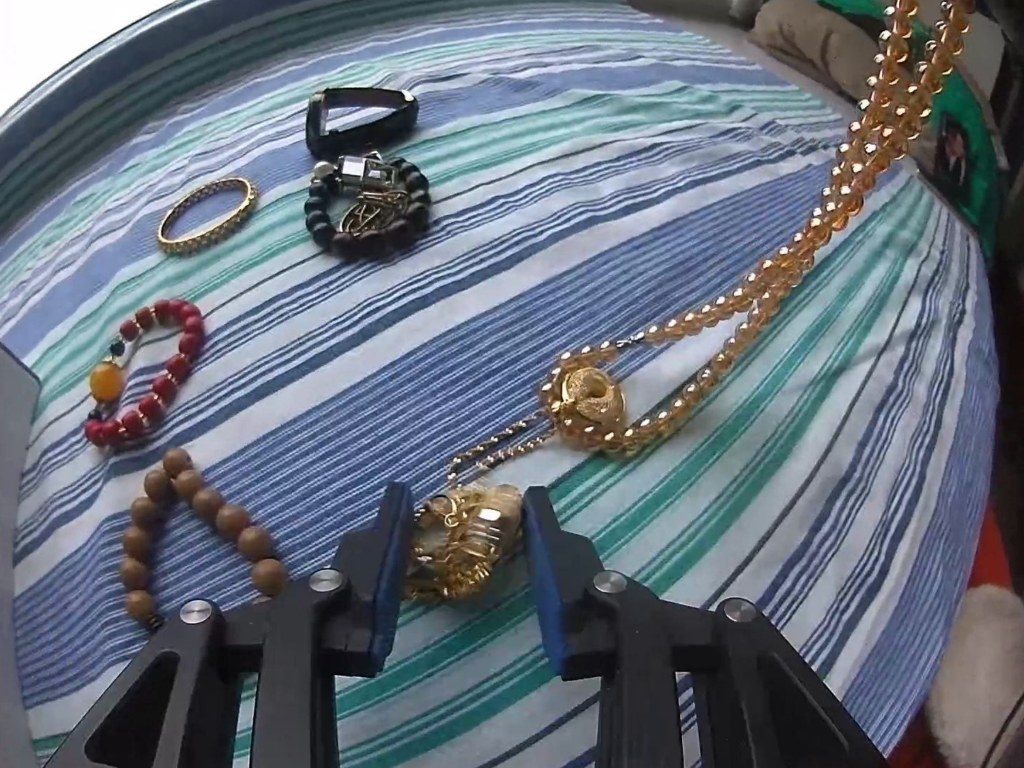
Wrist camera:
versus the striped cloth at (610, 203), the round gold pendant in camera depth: closer
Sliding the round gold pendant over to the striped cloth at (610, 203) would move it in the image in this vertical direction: up.
